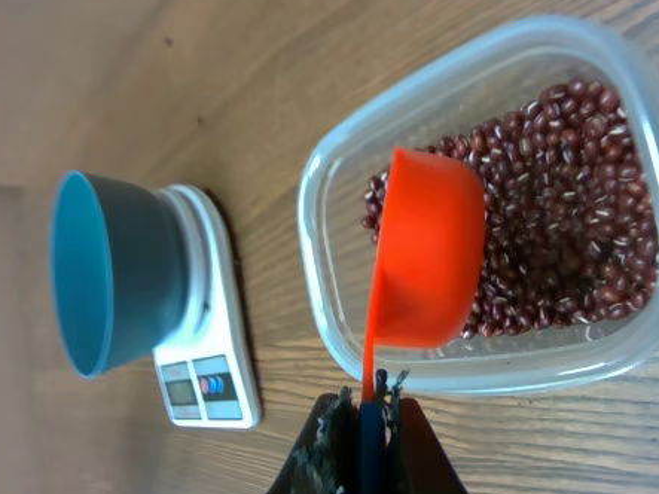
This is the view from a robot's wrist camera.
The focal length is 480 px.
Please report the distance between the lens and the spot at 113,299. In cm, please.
35.1cm.

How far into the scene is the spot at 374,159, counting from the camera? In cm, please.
22.7cm.

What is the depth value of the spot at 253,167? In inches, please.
15.8in.

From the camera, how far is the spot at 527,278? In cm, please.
19.1cm.

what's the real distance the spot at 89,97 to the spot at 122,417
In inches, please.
17.4in.

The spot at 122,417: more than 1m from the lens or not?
Nope.

